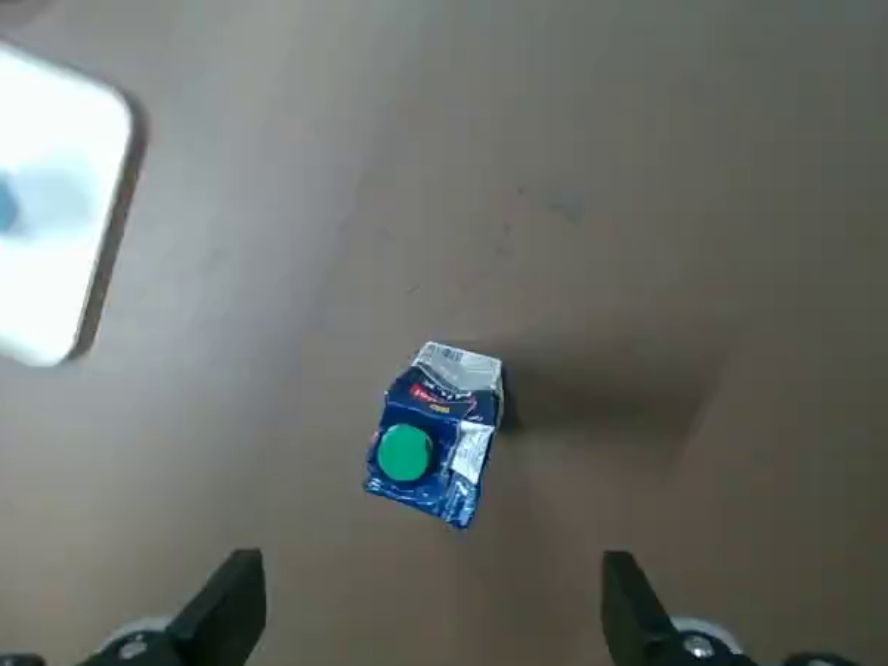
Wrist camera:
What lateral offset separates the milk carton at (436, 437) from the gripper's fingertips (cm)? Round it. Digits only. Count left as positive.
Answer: 1
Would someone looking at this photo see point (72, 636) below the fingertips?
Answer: yes
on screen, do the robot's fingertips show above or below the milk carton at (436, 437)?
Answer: below
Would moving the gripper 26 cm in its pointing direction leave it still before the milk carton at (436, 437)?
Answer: no
